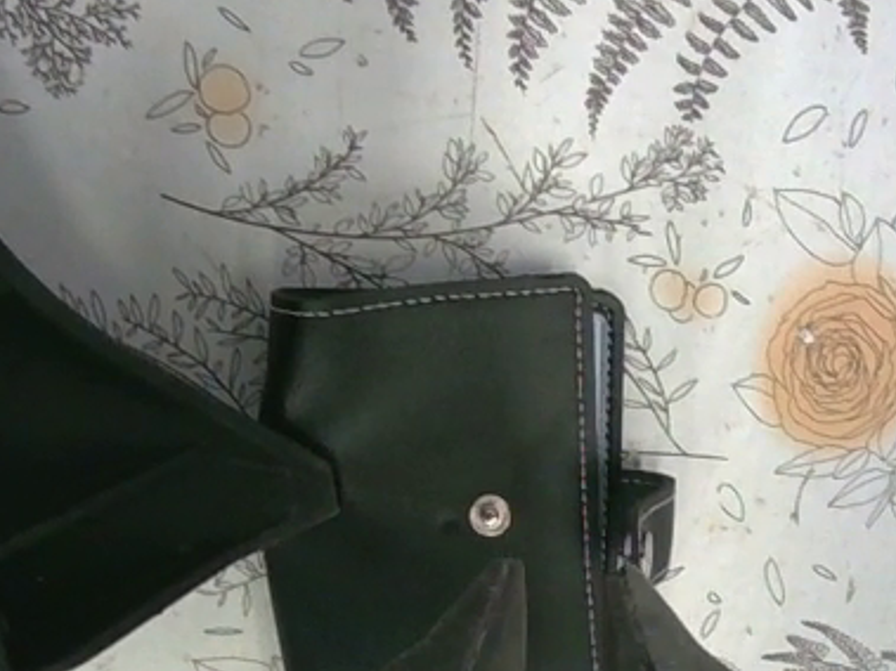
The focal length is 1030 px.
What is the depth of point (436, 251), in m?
0.226
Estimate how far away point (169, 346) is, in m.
0.218
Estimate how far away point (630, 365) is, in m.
0.240
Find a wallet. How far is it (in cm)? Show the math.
Location: (443, 386)
Opposite edges: (332, 519), (672, 503)
Size in pixels = √((672 − 332)² + (519 − 503)²) = 340 px
True size ≈ 7.8 cm
Distance from the camera = focal length × true size / size in pixels = 1030 × 7.8 / 340 = 23.6 cm
